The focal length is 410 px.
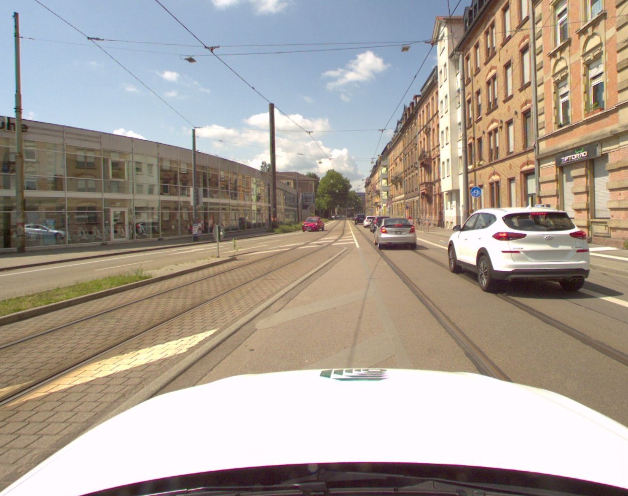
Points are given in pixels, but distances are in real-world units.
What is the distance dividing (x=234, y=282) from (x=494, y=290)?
5.78 m

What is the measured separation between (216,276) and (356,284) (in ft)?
13.3

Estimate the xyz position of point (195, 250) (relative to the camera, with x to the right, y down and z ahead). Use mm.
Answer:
(-6188, 75, 22532)

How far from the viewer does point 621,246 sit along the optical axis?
13.1m

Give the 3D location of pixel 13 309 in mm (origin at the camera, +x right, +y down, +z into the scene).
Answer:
(-5113, 1013, 7606)

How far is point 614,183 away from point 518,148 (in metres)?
8.43

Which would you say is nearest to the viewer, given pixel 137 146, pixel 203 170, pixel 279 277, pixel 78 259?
pixel 279 277

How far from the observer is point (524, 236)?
6785 millimetres

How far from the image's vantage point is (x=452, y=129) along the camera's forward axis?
3259 centimetres

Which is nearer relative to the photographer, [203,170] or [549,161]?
[549,161]

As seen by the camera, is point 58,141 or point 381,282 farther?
point 58,141

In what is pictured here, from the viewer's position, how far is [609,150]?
1362cm

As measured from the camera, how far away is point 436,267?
11.5 meters

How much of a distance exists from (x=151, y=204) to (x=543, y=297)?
98.3 ft

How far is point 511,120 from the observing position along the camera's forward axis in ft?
72.3

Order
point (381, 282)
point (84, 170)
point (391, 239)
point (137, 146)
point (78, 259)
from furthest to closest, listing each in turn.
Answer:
point (84, 170) > point (137, 146) > point (78, 259) > point (391, 239) > point (381, 282)

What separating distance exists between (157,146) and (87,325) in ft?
87.5

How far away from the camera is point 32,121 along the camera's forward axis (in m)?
23.6

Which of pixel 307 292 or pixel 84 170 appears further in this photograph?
pixel 84 170

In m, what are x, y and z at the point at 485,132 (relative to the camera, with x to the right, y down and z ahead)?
(11.61, -7.70, 26.11)

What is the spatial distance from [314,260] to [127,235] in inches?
754

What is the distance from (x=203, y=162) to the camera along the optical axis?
35.8 meters

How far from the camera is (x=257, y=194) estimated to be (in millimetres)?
48389
